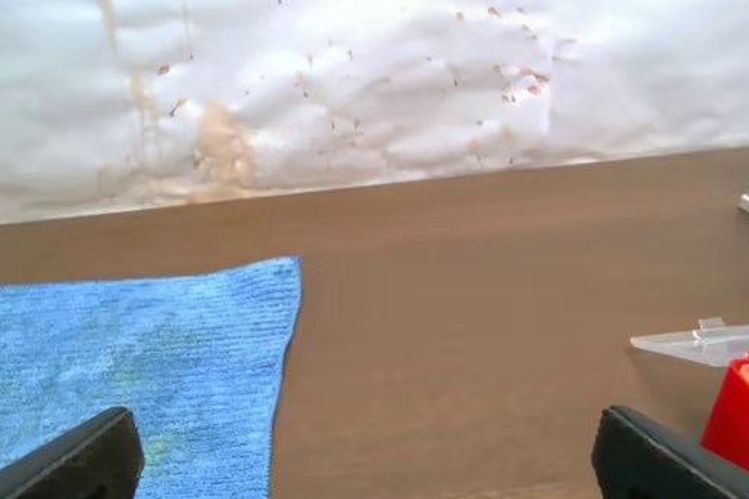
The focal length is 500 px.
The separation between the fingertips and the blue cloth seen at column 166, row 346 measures 32 cm.
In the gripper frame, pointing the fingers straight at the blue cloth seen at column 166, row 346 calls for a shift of 16 cm to the left and 16 cm down.
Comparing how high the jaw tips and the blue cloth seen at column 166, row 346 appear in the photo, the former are lower.
